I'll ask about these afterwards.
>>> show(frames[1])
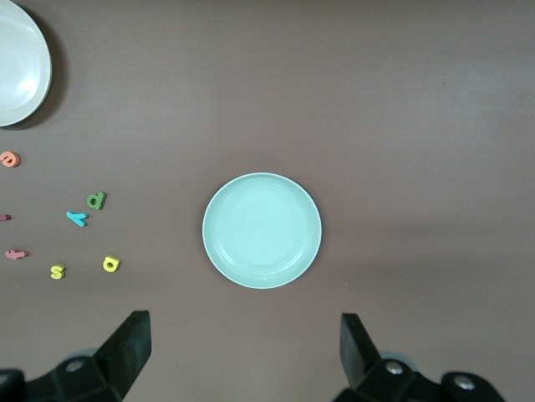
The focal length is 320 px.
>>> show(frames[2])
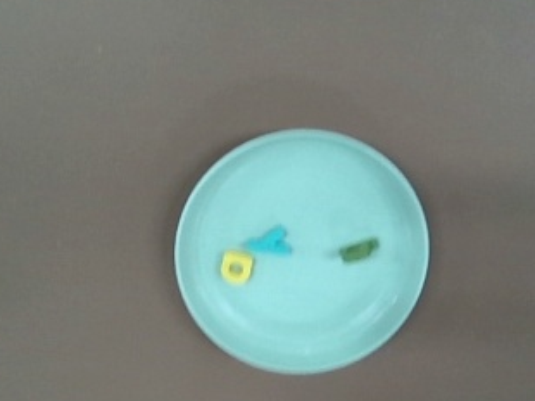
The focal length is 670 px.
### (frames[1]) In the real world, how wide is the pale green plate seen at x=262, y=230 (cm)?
19.9

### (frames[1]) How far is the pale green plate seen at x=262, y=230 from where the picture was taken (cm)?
56.0

